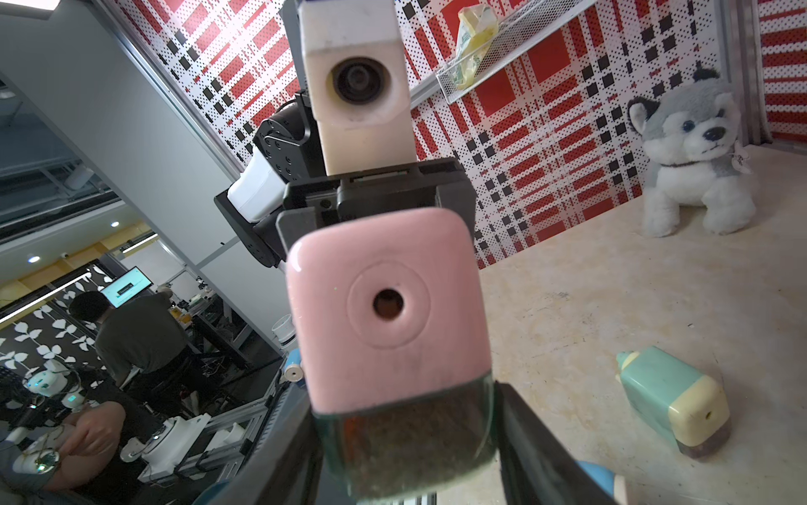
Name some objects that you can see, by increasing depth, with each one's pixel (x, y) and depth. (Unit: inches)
green pencil sharpener: [686, 406], 10.3 in
husky plush toy: [689, 136], 16.2 in
yellow plastic package: [479, 24], 18.0 in
white metal shelf: [536, 20], 20.4 in

